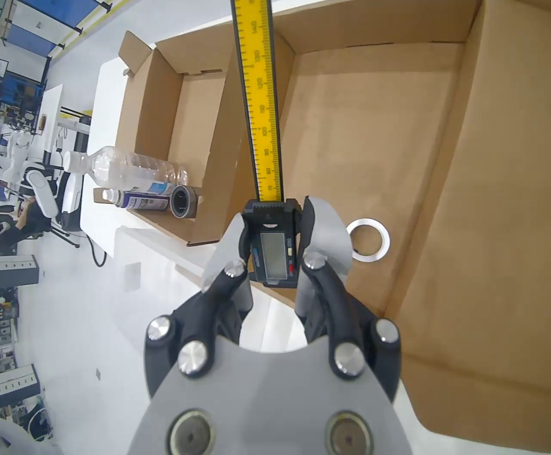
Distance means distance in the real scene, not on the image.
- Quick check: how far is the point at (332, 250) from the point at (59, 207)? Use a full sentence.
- The straight-line distance between the point at (332, 250) and the point at (59, 207) is 317.6 cm.
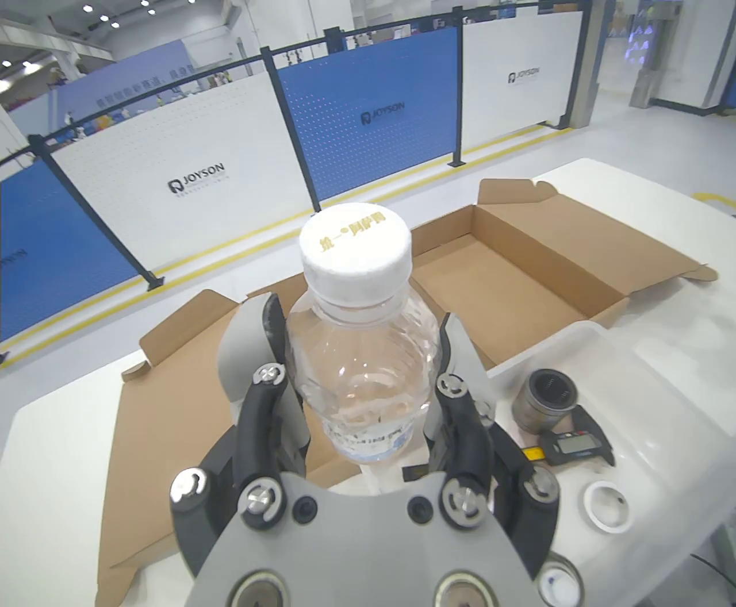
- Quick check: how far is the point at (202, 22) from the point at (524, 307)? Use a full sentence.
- The straight-line distance between the point at (202, 22) and the point at (524, 307) is 342.3 cm.
